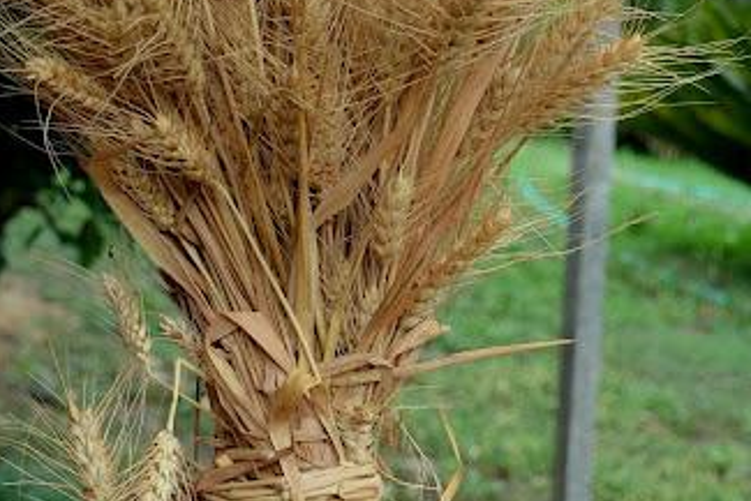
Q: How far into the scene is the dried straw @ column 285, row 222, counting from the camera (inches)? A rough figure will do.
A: 57 inches
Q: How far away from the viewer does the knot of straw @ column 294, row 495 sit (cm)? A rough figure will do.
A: 141 centimeters
